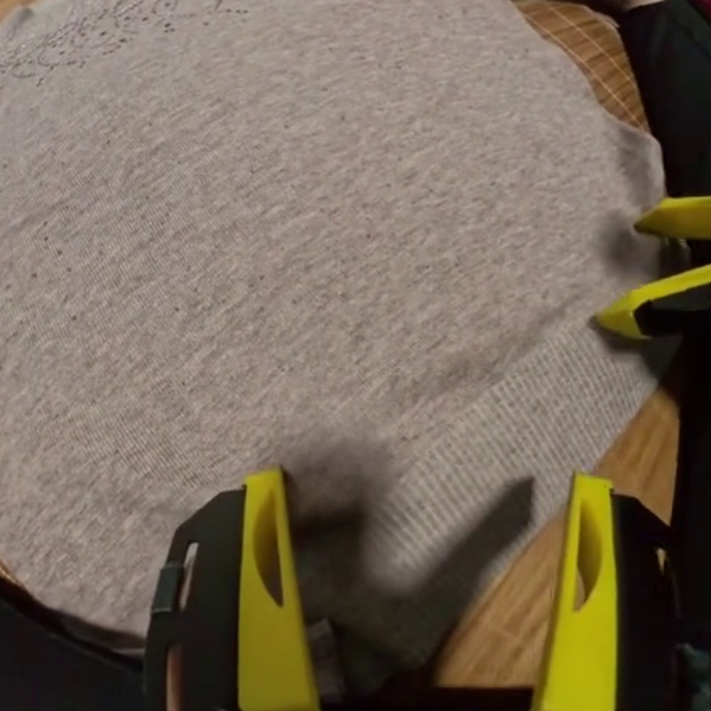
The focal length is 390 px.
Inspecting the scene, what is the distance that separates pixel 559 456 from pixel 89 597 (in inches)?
13.16

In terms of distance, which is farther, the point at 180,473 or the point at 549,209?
the point at 549,209

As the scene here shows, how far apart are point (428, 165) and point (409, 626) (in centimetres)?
32.5

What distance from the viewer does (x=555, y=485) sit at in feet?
0.80

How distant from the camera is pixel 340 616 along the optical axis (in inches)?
8.05

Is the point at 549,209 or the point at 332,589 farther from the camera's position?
the point at 549,209

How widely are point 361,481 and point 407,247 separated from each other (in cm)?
15.5

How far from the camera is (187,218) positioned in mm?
246

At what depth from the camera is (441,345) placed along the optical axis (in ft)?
0.83

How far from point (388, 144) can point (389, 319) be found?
0.14 m

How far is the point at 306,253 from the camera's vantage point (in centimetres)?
25.4

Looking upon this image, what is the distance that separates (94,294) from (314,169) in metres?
0.16

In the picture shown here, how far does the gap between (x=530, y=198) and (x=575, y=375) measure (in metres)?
0.15

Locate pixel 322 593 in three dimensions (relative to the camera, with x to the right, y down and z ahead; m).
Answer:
(-0.024, 0.139, 0.207)

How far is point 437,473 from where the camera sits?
0.23 meters

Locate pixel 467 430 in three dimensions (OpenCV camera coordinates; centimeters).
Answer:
(7.2, 4.6, 24.3)

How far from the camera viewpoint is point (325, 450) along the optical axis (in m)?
0.23

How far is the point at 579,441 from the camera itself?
25.4 centimetres

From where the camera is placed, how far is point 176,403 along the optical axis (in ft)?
0.73

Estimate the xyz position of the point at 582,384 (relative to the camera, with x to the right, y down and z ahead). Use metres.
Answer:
(0.170, 0.014, 0.267)
